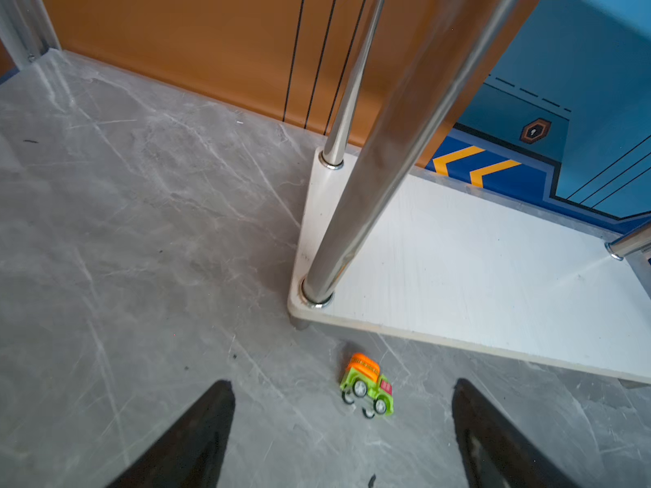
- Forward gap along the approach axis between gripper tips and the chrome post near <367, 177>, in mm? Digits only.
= 64
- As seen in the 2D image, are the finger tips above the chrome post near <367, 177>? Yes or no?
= no
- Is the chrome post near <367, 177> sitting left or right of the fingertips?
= right
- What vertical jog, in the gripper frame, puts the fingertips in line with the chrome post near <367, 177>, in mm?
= up: 55
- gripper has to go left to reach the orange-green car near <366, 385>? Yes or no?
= no
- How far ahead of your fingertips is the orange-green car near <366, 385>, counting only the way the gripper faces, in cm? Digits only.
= 10.1
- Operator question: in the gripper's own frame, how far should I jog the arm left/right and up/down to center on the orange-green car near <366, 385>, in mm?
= right: 24; down: 130
